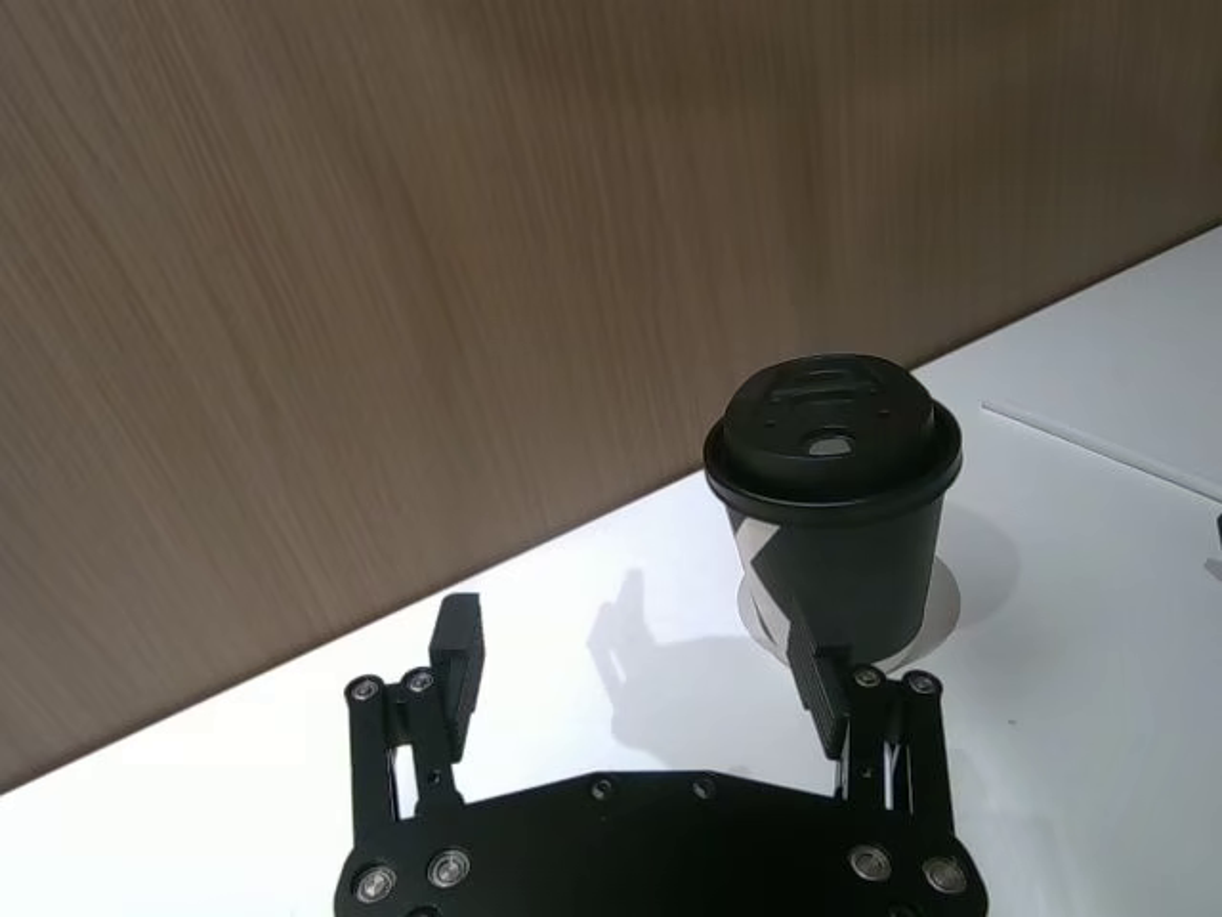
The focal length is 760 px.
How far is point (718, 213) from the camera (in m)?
0.39
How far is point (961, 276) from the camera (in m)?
0.49
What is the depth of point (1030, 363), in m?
0.48
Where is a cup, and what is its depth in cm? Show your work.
Location: (833, 457)
Edge pixels: (722, 500), (940, 514)
Size in the image = sqrt((940 - 722)**2 + (514 - 500)**2) = 218 px
Physical size ~ 7.1 cm
Distance from the camera = focal length * physical size / size in the image = 760 * 7.1 / 218 = 24.8 cm
